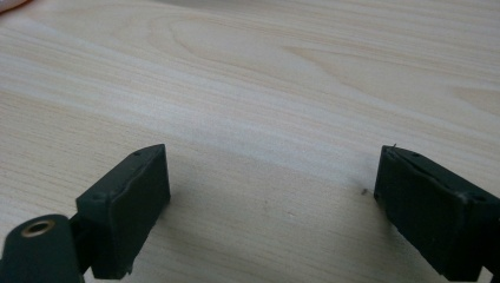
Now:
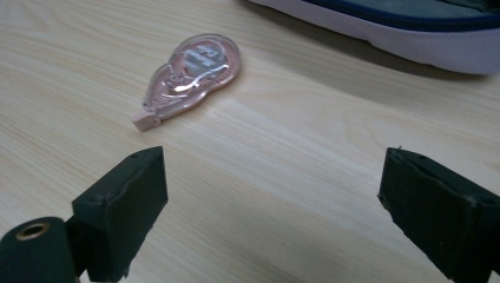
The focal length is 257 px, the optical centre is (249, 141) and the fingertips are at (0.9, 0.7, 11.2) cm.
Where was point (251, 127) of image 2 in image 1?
[43, 43]
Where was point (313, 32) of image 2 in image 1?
out of view
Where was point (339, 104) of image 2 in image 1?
[147, 12]
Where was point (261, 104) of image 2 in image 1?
[60, 20]
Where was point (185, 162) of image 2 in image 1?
out of view
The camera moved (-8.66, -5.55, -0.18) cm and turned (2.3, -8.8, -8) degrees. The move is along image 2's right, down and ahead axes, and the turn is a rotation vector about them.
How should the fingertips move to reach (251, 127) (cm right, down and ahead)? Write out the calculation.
Match in image 1: (43, 43)
Lens distortion: small
Without the rotation = (43, 43) rotated by (-2.3, 8.8, 8) degrees = (116, 41)
Shift in x = 116 - 251 = -135 px
Pixels from centre = 116 - 249 = -133 px
Depth = (focal length * move right - pixels from centre * move ahead) / shift = (257 * (-8.66) - (-133) * (-0.18)) / (-135) = (-2225.62 - 23.94) / (-135) = -2249.56 / (-135) = 16.7 cm
Right of the camera = (x - centre x) * depth / focal length = (251 - 249) * 16.7 / 257 = 0.1 cm
Down from the camera = (y - centre y) * depth / focal length = (127 - 141) * 16.7 / 257 = -0.9 cm
From the fingertips = (right, down, depth) - fingertips = (0.1, -0.9, 16.7) - (0.9, 0.7, 11.2) = (-0.8, -1.6, 5.5) cm
Would the fingertips close on that exact spot? no
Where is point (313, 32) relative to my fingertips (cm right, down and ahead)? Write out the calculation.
Match in image 1: out of view, so can't triangulate
Depth: about 21.0 cm
Right of the camera = (x - centre x) * depth / focal length = (313 - 249) * 21.0 / 257 = 5.2 cm
Down from the camera = (y - centre y) * depth / focal length = (32 - 141) * 21.0 / 257 = -8.9 cm
From the fingertips = (right, down, depth) - fingertips = (5.2, -8.9, 21.0) - (0.9, 0.7, 11.2) = (4.3, -9.6, 9.8) cm
Would the fingertips close on that exact spot? no
